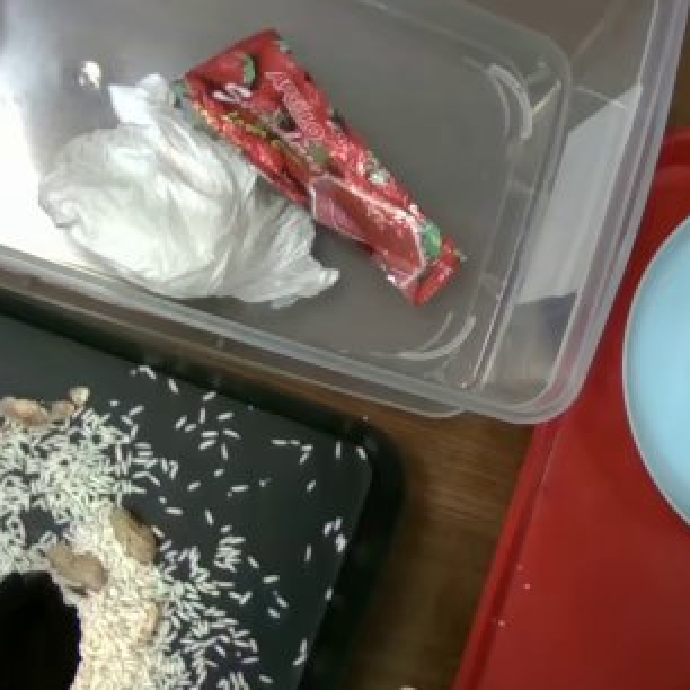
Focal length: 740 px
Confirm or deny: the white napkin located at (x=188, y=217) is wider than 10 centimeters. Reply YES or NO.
NO

